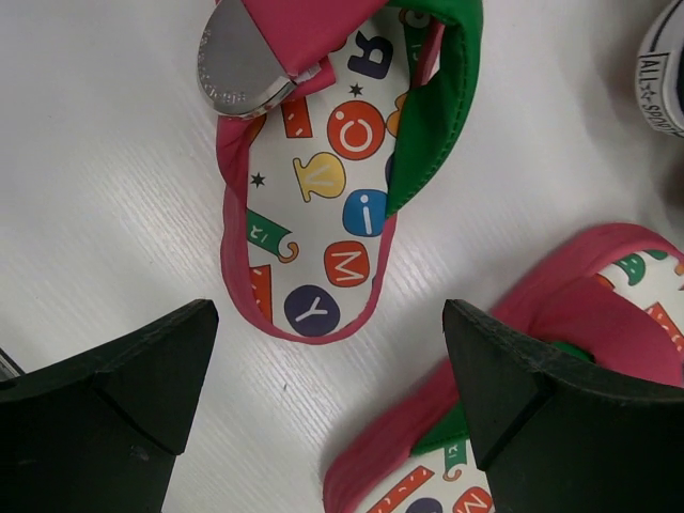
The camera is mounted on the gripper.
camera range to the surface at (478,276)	246 mm
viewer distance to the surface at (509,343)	99 mm
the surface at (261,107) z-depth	141 mm
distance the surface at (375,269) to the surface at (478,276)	80 mm
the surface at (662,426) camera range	49 mm
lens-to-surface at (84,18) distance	192 mm
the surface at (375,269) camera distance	198 mm
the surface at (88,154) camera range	204 mm
